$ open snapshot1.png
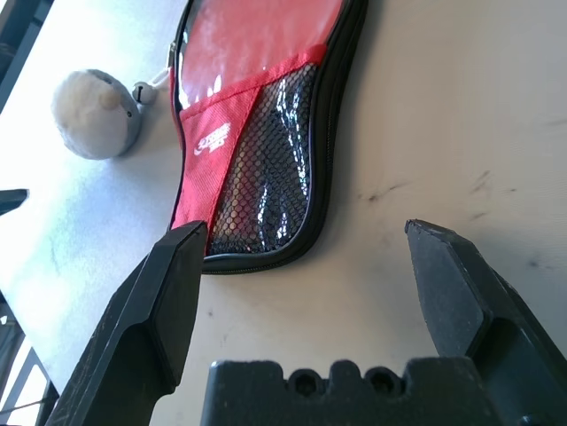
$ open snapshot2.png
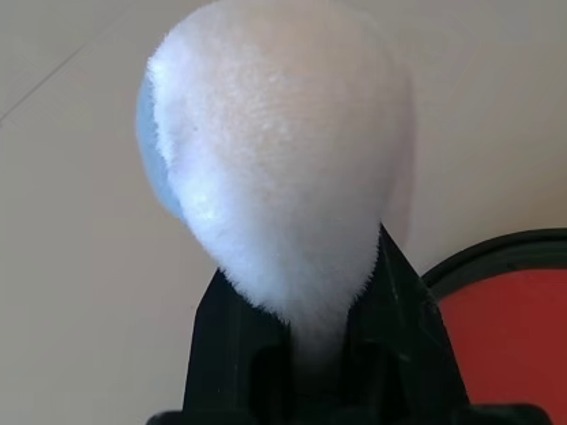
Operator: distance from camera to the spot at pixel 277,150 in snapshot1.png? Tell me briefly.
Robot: About 0.199 m.
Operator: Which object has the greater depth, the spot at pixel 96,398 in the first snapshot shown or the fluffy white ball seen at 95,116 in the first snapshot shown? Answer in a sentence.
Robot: The fluffy white ball seen at 95,116 in the first snapshot shown is further away.
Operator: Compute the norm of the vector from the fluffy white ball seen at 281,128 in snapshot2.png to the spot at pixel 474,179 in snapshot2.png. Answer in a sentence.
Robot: The distance is about 0.167 m.
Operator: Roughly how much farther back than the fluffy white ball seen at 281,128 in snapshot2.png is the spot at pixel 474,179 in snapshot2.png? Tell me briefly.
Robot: By about 0.146 m.
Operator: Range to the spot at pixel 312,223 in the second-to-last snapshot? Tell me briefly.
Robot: About 0.175 m.
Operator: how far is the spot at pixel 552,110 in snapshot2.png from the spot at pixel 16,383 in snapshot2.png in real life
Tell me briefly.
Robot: Estimated: 0.259 m.
